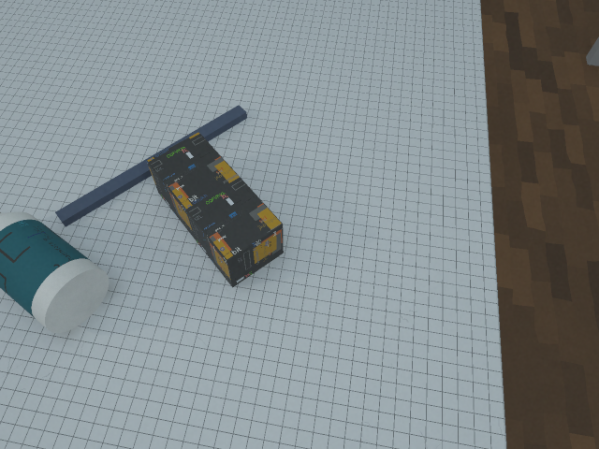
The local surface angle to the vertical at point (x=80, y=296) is 0 deg.
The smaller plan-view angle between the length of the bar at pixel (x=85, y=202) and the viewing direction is 47 deg.
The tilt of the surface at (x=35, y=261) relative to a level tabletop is 0 deg.
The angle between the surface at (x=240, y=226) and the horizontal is 0 deg.
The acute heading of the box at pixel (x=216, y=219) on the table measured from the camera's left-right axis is 51 deg.
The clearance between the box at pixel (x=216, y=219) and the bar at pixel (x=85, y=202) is 22 millimetres.
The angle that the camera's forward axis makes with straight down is 32 deg.
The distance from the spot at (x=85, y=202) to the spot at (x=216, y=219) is 141 millimetres.
